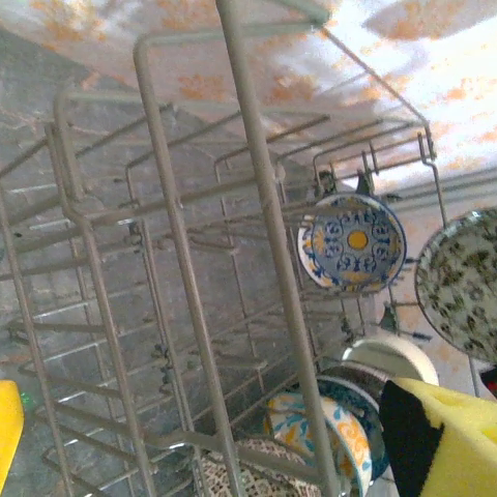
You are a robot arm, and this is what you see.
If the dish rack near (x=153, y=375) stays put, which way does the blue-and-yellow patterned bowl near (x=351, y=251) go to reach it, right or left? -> Left
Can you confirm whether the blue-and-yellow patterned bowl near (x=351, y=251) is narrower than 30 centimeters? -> Yes
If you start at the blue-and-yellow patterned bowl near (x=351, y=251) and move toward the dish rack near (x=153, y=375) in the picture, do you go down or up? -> Down
